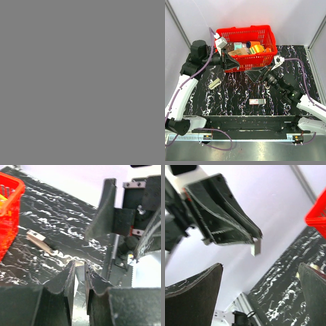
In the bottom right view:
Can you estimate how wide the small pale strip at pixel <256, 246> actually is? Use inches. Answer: 0.6
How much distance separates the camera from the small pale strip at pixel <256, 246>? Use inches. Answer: 7.5
